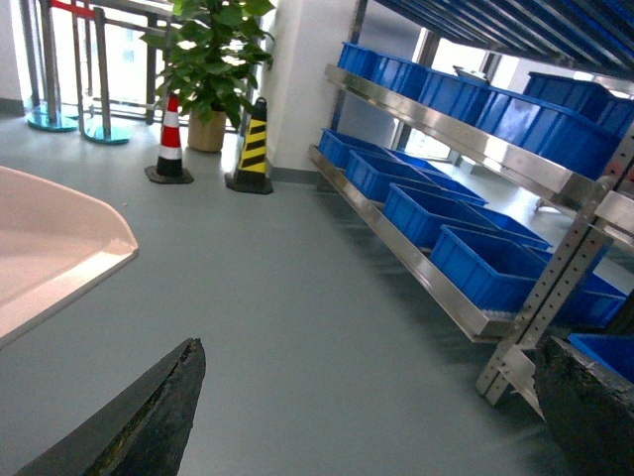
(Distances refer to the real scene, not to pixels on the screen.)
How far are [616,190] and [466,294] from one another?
0.590m

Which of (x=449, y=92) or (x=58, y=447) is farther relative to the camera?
(x=449, y=92)

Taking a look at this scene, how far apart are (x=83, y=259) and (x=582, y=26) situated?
1.901m

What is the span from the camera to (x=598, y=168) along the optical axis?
131.4 cm

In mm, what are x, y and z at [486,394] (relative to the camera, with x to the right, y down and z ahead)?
(645, 587, 1567)

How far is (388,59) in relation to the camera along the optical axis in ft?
6.774

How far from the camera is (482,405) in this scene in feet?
5.109

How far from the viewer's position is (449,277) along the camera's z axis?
5.278 ft

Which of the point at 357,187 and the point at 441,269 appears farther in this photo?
the point at 357,187

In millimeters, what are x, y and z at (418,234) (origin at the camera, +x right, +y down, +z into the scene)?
(426, -54, 1795)

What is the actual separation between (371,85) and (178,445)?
7.483 ft

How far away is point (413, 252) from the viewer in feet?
5.902

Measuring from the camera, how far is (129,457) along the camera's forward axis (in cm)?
6.9

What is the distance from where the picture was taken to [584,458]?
0.079 m

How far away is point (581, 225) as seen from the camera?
123.3 centimetres

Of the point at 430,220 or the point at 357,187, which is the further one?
the point at 357,187

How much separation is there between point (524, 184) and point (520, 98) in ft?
0.964

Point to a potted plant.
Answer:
(213, 60)
